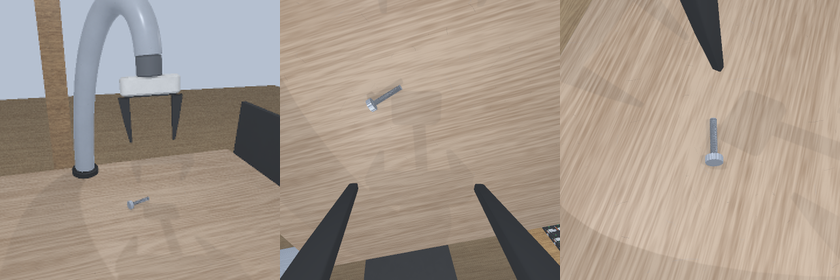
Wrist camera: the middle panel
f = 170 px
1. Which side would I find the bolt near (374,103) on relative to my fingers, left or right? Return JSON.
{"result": "left"}
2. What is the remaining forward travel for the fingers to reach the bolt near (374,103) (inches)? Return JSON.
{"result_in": 7.4}
